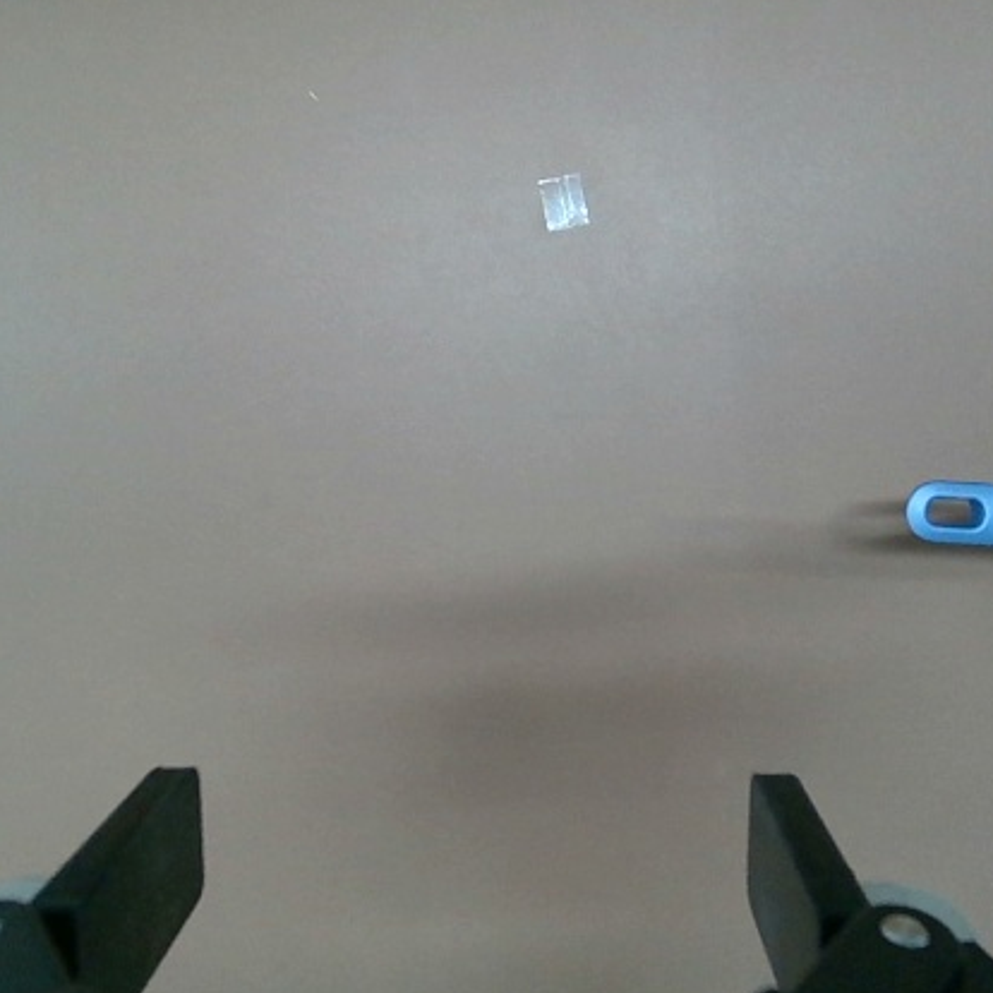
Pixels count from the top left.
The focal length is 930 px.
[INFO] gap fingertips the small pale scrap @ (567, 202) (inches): 16.5
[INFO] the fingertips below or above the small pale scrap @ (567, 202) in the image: below
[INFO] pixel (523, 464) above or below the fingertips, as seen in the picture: above
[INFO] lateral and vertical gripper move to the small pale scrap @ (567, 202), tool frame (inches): right 1.0 and up 6.5
